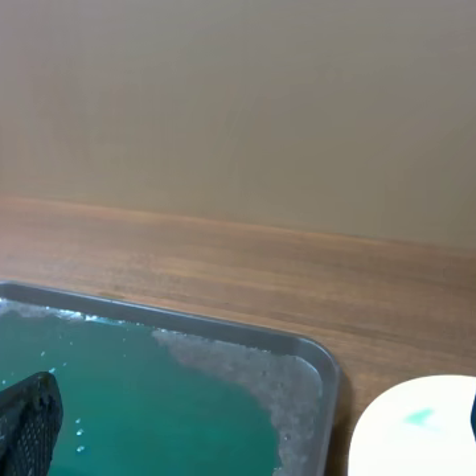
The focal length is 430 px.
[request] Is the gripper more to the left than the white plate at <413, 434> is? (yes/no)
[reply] yes
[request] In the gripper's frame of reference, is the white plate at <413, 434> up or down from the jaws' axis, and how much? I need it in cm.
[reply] down 18.1
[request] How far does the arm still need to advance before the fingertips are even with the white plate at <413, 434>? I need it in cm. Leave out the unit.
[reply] 14.5
